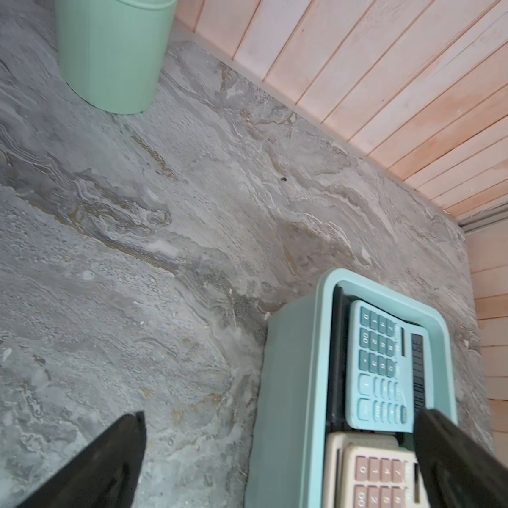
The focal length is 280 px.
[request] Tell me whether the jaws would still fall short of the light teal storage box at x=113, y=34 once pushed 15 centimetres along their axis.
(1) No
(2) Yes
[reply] 2
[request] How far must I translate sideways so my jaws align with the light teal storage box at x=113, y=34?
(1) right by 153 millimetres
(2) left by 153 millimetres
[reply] 2
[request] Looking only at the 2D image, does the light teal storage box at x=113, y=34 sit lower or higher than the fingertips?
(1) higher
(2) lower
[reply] 1
